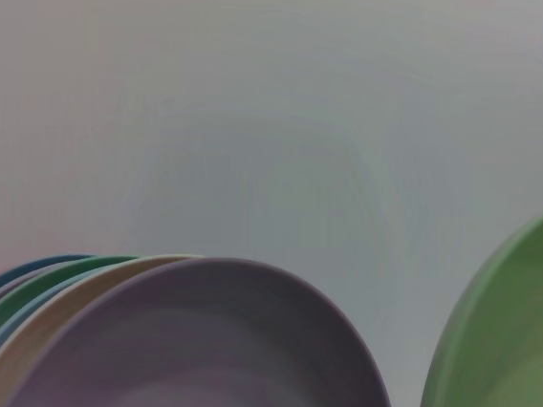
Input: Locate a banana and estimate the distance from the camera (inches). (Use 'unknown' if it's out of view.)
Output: unknown
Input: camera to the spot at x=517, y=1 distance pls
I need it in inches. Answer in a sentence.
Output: The photo places the spot at x=517, y=1 at a depth of 22.2 inches.
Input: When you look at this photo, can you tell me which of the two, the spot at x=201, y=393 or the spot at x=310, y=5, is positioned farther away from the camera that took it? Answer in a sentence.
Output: Of the spot at x=201, y=393 and the spot at x=310, y=5, the more distant from the viewpoint is the spot at x=310, y=5.
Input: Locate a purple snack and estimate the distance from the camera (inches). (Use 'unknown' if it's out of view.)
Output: unknown
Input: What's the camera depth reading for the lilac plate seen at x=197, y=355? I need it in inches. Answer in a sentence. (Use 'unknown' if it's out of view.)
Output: The lilac plate seen at x=197, y=355 has a depth from the camera of 10.3 inches.
